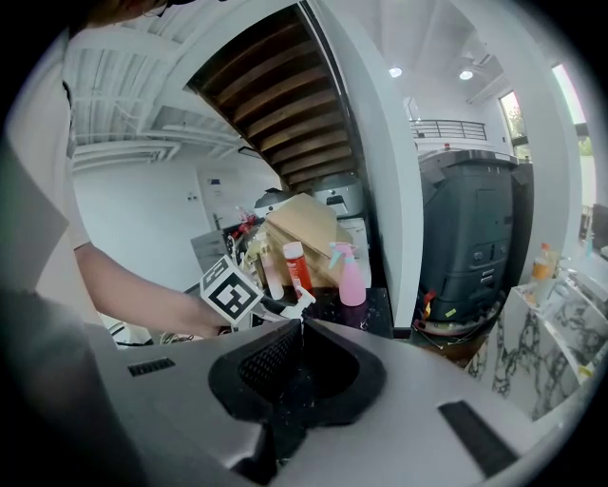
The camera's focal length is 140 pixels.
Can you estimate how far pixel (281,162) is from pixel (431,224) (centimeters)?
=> 211.7 cm
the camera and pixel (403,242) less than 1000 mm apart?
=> yes
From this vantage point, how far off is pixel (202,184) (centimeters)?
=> Approximately 216.4 cm.
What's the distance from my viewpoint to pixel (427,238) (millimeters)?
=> Its depth is about 628 mm.
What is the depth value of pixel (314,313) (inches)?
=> About 16.6 in from the camera.
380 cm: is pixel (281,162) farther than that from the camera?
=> no
